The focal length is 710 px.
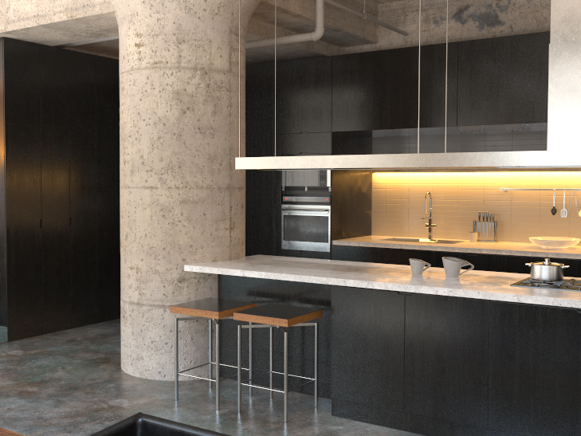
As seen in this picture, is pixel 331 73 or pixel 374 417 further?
pixel 331 73

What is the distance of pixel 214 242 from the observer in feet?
18.9

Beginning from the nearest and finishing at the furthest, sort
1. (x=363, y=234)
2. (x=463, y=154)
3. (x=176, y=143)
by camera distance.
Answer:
(x=463, y=154) < (x=176, y=143) < (x=363, y=234)

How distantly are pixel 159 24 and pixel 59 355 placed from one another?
3.15 meters

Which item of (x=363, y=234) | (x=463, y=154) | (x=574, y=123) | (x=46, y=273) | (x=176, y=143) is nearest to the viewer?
(x=574, y=123)

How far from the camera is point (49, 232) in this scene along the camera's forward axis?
7.43 meters

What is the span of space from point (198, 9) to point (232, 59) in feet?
1.60

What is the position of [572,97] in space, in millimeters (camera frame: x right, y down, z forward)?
(1667, -711, 4183)

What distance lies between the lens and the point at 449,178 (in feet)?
27.0

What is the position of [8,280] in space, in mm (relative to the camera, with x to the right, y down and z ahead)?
(-2811, 627, 7027)

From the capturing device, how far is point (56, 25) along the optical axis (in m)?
6.39

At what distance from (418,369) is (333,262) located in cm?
148

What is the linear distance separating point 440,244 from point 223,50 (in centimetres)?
326

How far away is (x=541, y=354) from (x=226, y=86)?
3196 mm

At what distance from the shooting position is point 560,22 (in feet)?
13.8

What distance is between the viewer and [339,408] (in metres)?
4.83

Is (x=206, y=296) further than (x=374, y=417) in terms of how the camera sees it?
Yes

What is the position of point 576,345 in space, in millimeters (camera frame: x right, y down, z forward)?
(1592, 710, 3948)

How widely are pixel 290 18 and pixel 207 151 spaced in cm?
241

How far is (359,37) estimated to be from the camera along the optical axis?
837 centimetres

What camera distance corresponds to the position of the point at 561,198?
24.8ft

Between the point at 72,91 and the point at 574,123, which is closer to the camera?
the point at 574,123

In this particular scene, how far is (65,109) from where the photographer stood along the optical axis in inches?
297
